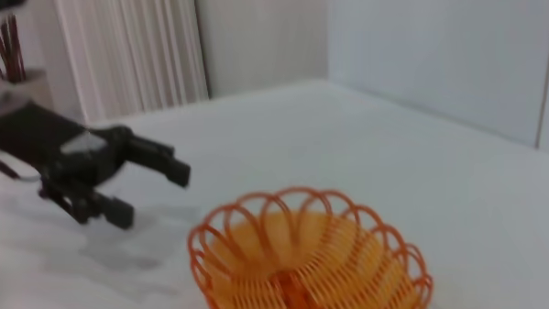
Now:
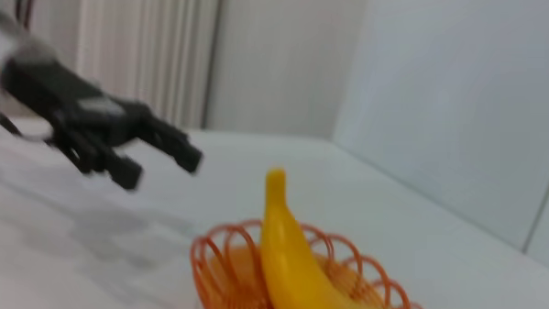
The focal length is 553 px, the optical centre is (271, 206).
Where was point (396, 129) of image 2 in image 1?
[385, 51]
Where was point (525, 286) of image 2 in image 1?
[539, 184]
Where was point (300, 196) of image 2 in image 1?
[299, 149]
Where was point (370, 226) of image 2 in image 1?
[374, 162]
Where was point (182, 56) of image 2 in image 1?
[169, 26]
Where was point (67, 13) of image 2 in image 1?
[47, 15]
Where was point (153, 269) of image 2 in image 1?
[163, 263]
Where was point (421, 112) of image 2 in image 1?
[405, 27]
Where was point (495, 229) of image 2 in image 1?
[503, 130]
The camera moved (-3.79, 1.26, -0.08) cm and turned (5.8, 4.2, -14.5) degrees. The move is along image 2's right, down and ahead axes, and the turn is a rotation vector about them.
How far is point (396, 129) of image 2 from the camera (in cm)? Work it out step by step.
Same point in image 1: (385, 51)
Lens distortion: small
Corrected for the turn = (385, 51) rotated by (-5.8, -4.2, 14.5) degrees = (369, 138)
Shift in x = 369 - 396 = -27 px
Pixels from centre = 369 - 271 = 98 px
Depth = (focal length · move right - pixels from centre · move ahead) / shift = (553 · (-3.79) - 98 · (-0.08)) / (-27) = (-2095.87 - (-7.84)) / (-27) = -2088.03 / (-27) = 77.3 cm
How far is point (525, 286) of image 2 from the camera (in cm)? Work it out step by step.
Same point in image 1: (539, 184)
Lens distortion: small
Corrected for the turn = (539, 184) rotated by (-5.8, -4.2, 14.5) degrees = (483, 300)
Shift in x = 483 - 525 = -42 px
Pixels from centre = 483 - 271 = 212 px
Depth = (focal length · move right - pixels from centre · move ahead) / shift = (553 · (-3.79) - 212 · (-0.08)) / (-42) = (-2095.87 - (-16.96)) / (-42) = -2078.91 / (-42) = 49.5 cm
